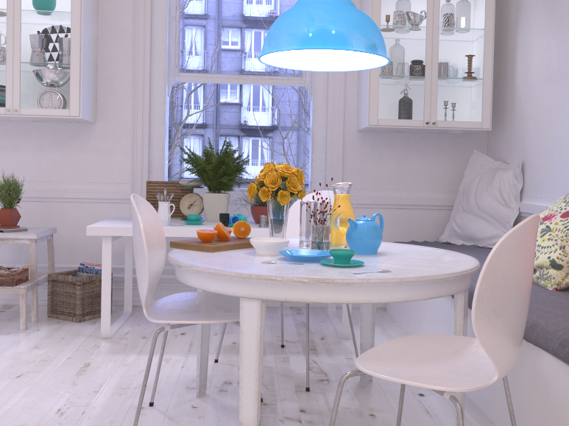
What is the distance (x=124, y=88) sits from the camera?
14.6ft

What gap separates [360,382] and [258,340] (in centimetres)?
111

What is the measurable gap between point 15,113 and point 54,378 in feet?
6.11

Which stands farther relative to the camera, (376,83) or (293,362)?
(376,83)

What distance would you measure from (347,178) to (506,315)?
3.08 metres

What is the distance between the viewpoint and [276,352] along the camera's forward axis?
340cm

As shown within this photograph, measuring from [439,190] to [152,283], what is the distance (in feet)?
9.00

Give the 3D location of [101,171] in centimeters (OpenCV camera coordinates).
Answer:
(-125, -29, 449)

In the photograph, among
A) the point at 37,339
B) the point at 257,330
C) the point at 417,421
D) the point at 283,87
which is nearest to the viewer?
the point at 257,330

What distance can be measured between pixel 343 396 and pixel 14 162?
9.52 ft

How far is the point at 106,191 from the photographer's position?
14.7 feet

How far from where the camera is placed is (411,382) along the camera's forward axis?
1.52 meters

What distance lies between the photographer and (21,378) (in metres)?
2.92

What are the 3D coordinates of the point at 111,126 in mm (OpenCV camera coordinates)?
(-1180, -594, 4469)

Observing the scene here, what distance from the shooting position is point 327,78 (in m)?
4.56

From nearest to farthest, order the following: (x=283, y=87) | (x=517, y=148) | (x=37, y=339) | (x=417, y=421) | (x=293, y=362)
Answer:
1. (x=417, y=421)
2. (x=293, y=362)
3. (x=37, y=339)
4. (x=517, y=148)
5. (x=283, y=87)

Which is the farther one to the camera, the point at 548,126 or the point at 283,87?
the point at 283,87

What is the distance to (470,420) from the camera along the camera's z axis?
98.7 inches

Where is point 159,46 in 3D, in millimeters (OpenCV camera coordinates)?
(-862, -1147, 4487)

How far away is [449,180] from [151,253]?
2.76 m

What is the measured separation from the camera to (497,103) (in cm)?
443

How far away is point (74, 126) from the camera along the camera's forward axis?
14.6 feet

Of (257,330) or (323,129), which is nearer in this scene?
(257,330)
